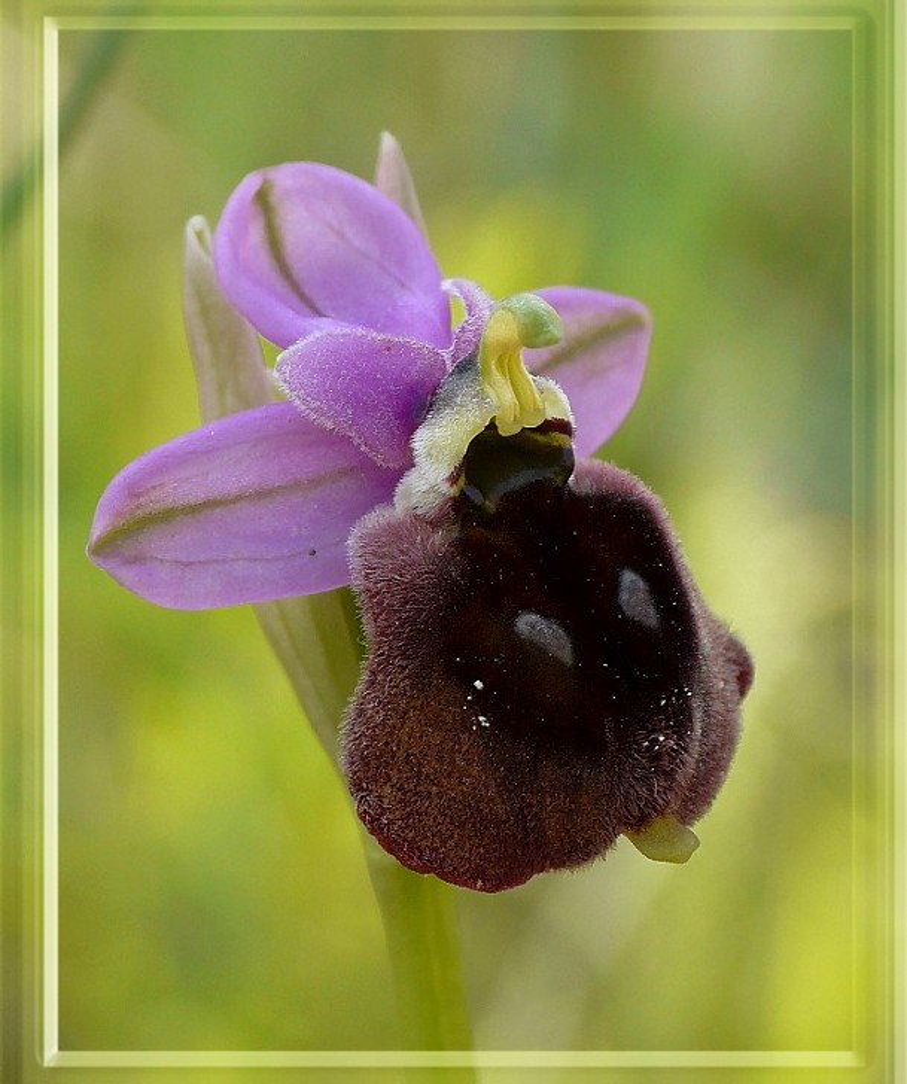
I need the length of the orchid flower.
1 inch
